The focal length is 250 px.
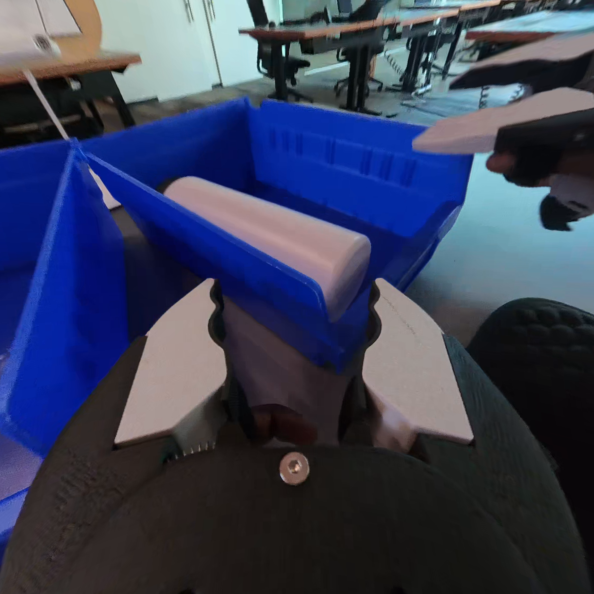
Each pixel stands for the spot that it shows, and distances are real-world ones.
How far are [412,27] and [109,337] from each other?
149.95 inches

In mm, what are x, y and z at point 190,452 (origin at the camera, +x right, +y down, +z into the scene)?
(-28, 40, 65)

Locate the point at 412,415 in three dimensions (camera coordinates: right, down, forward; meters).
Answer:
(0.029, 0.030, 0.063)

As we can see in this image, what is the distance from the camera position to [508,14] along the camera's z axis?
3.44 m

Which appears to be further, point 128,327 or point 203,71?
point 203,71

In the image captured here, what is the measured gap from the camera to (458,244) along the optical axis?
0.27 meters

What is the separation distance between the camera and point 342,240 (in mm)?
167

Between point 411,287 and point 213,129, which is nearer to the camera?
point 411,287

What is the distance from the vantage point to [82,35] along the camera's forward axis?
11.22 inches

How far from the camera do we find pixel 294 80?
292.0 centimetres

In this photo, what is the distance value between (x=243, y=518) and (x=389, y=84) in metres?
4.88

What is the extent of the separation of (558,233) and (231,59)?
5499mm

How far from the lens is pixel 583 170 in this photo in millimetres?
162

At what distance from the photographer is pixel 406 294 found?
22.8cm

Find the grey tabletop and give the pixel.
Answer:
(514,257)

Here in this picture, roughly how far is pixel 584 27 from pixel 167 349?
195.5 centimetres

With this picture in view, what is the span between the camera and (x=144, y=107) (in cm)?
349.4

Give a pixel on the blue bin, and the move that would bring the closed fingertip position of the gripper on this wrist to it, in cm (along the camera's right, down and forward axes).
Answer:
(321, 167), offset (3.0, -14.7, 15.7)

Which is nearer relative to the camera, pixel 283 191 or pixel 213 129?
pixel 213 129
